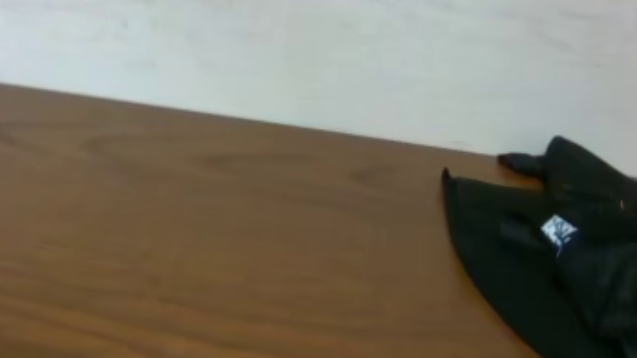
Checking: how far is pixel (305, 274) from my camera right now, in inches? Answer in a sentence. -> Seen from the camera, pixel (305, 274) lies at a depth of 15.7 in.
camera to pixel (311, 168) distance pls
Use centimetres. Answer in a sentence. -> The z-distance from the camera to pixel (311, 168) is 53.8 cm.
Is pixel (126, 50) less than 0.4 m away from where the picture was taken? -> no
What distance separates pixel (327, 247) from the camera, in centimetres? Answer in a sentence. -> Looking through the camera, pixel (327, 247) is about 43.1 cm away.
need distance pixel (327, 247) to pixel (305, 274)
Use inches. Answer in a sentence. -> Pixel (305, 274) lies at a distance from pixel (327, 247) of about 1.5 in.
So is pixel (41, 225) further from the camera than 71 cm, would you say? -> no
